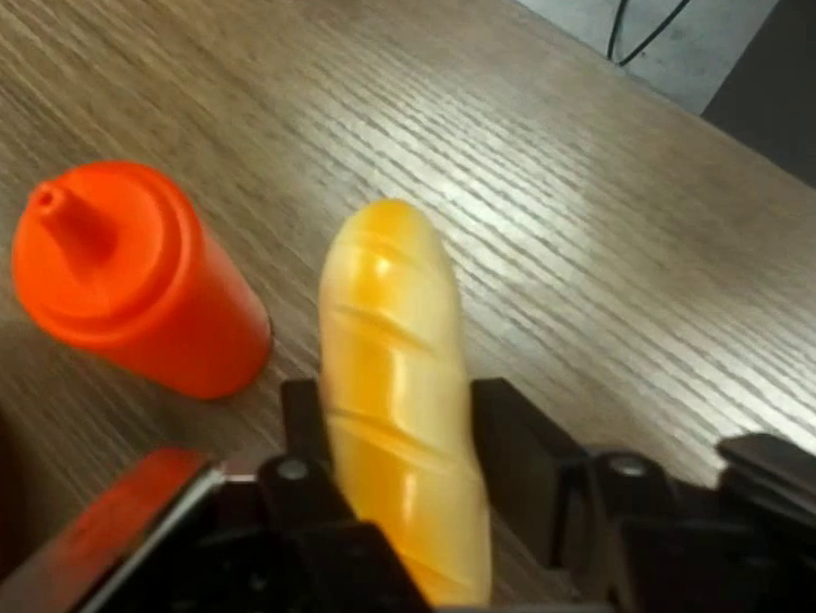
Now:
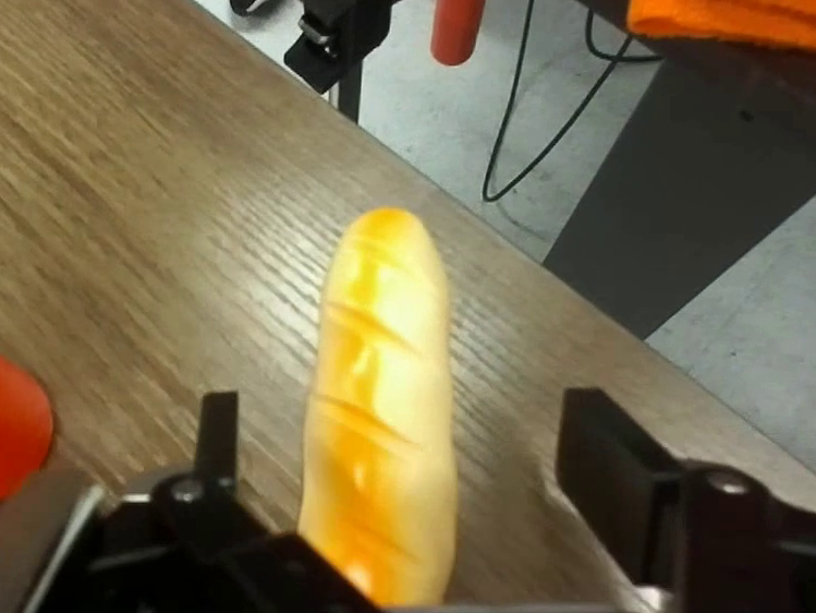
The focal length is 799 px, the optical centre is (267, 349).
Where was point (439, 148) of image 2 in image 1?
[558, 14]
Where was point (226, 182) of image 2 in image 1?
[410, 86]
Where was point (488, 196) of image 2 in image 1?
[615, 62]
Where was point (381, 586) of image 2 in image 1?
hidden
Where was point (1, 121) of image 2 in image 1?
[187, 47]
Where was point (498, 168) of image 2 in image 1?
[624, 30]
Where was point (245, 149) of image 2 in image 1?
[426, 51]
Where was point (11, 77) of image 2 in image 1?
[190, 3]
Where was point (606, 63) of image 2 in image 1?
out of view
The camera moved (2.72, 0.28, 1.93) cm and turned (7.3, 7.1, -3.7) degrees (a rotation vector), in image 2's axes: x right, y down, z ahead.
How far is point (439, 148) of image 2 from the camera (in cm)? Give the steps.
In image 1: (558, 14)
Lens distortion: small
Corrected for the turn = (558, 14) rotated by (-7.3, -7.1, 3.7) degrees = (457, 153)
Shift in x = 457 - 439 = 18 px
Pixels from centre = 457 - 267 = 190 px
Depth = (focal length * move right - pixels from centre * move ahead) / shift = (799 * 2.72 - 190 * 1.93) / 18 = (2173.28 - 366.7) / 18 = 1806.58 / 18 = 100.4 cm
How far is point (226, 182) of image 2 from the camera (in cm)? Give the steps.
In image 1: (410, 86)
Lens distortion: small
Corrected for the turn = (410, 86) rotated by (-7.3, -7.1, 3.7) degrees = (319, 204)
Shift in x = 319 - 226 = 93 px
Pixels from centre = 319 - 267 = 52 px
Depth = (focal length * move right - pixels from centre * move ahead) / shift = (799 * 2.72 - 52 * 1.93) / 93 = (2173.28 - 100.36) / 93 = 2072.92 / 93 = 22.3 cm
